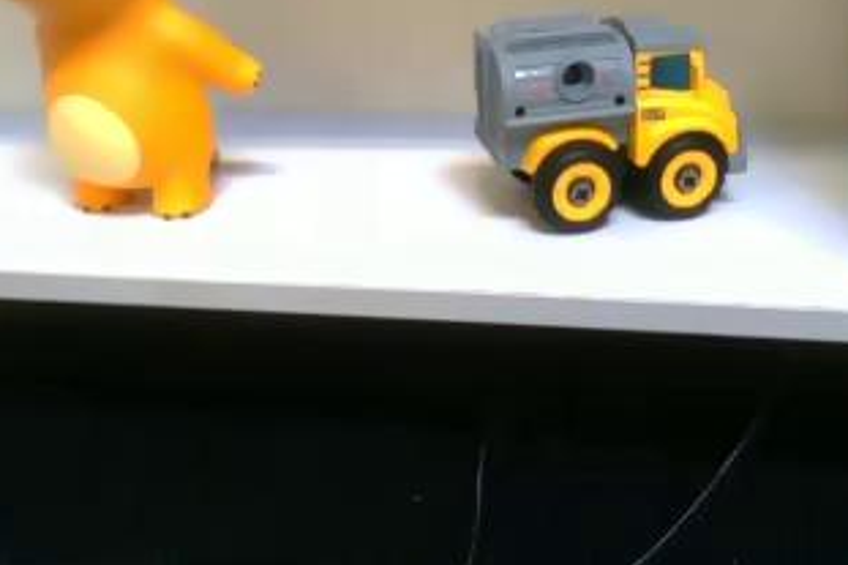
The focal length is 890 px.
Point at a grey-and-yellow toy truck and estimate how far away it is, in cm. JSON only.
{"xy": [598, 96], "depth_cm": 31.3}
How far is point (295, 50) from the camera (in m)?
0.462
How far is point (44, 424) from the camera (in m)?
0.406
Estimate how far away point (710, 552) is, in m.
0.319
